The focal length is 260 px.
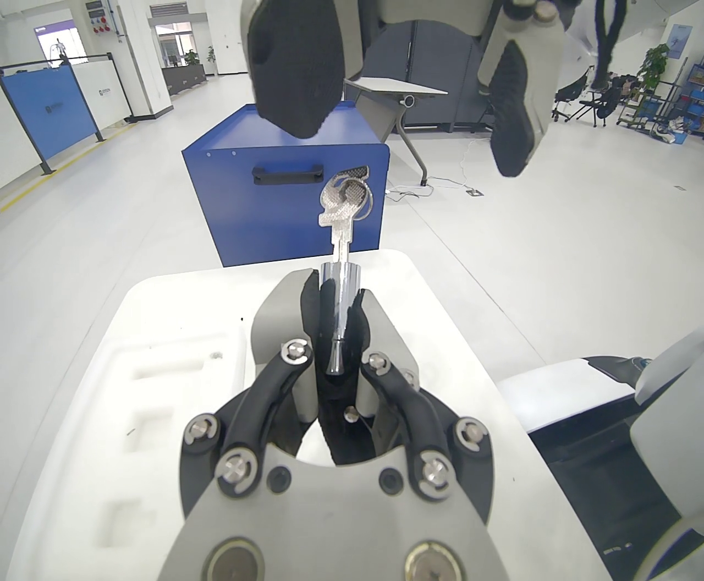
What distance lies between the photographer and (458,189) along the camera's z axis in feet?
7.90

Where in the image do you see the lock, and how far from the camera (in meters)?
[339,330], 0.112 meters

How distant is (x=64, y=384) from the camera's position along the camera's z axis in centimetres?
101.3

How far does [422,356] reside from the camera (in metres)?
0.41

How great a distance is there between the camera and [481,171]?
2.72 meters

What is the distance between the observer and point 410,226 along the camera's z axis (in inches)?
75.98

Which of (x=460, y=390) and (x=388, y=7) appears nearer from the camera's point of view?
(x=388, y=7)

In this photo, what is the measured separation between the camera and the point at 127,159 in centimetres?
311.0

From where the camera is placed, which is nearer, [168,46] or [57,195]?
[57,195]

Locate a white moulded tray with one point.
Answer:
(104, 384)

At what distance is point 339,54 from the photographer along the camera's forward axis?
105 millimetres

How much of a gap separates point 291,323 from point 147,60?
6841mm

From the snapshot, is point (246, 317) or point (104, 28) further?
point (104, 28)

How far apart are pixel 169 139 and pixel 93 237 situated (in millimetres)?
2695

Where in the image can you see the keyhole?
(341, 268)

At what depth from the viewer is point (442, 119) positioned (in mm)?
3689

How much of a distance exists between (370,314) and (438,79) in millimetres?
4502

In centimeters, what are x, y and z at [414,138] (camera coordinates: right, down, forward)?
(109.1, -218.6, 359.5)

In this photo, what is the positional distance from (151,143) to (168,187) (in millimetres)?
1906

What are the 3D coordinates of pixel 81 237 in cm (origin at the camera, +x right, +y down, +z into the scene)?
(-189.5, -43.3, 184.4)

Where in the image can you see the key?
(343,209)
